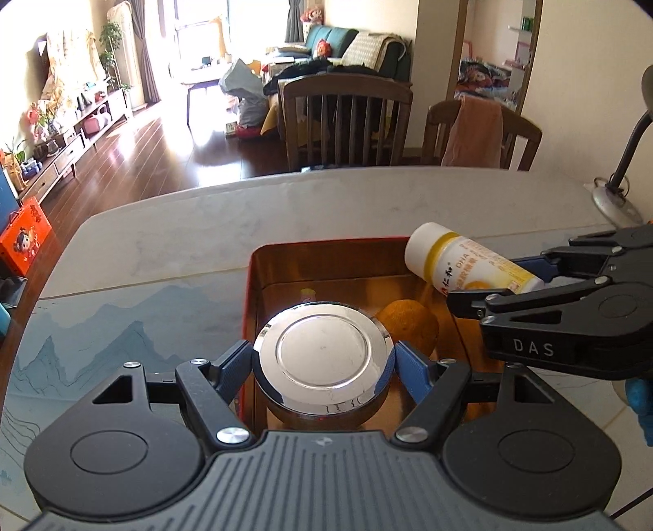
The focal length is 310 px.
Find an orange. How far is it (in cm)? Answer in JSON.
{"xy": [408, 323], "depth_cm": 21.1}
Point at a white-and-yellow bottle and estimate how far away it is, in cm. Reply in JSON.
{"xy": [461, 266], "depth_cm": 18.5}
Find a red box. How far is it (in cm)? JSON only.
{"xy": [249, 311], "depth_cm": 21.6}
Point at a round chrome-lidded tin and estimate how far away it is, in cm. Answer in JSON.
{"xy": [323, 353], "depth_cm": 13.9}
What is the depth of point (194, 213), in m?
0.388
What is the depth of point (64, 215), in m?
1.725
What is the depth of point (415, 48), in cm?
144.2
